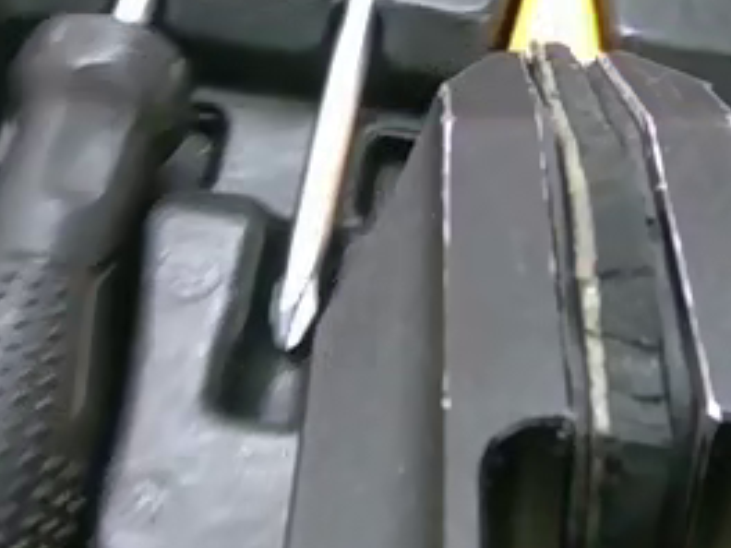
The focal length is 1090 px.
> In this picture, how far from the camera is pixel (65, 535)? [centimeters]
Around 10.4 centimeters.
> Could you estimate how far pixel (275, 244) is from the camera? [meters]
Around 0.121 meters.
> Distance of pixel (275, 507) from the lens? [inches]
Around 4.1 inches.
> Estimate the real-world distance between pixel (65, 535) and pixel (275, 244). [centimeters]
Around 3.5 centimeters.
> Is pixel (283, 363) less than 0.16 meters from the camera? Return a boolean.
True
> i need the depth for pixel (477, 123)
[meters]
Around 0.073 meters.
